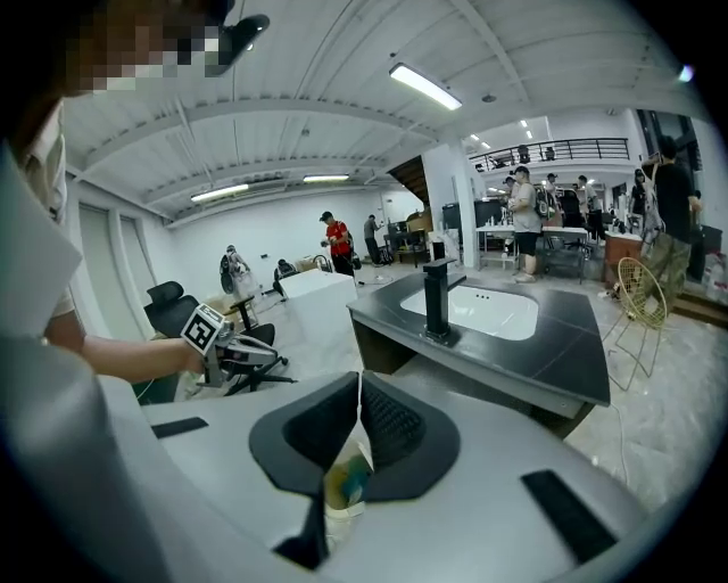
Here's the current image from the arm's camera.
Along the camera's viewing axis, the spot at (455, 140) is 2.4 m out.
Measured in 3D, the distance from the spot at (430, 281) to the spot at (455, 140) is 3.9 m.
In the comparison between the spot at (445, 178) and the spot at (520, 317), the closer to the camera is the spot at (520, 317).
